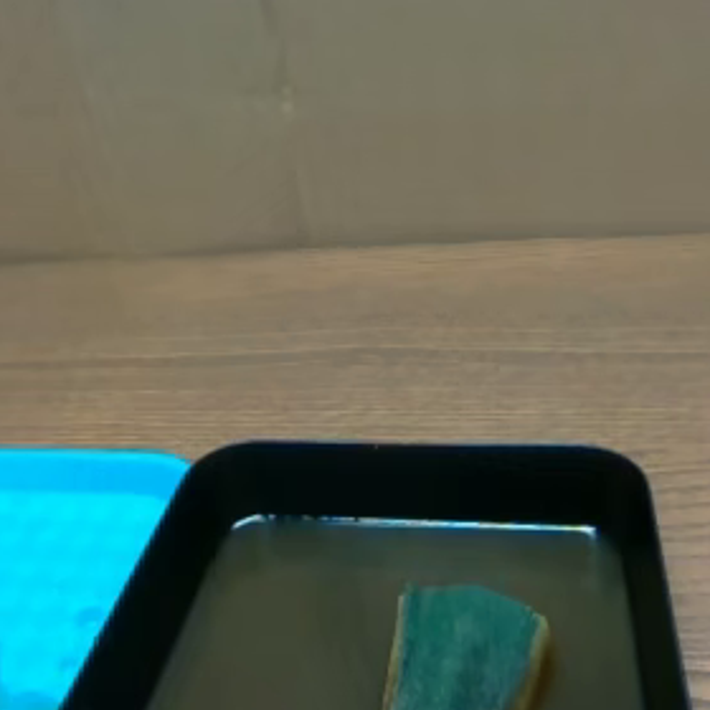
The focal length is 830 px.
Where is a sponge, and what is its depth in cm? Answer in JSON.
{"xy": [470, 637], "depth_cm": 27.0}
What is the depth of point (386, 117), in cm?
59.8
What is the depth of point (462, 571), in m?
0.333
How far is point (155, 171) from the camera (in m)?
0.642
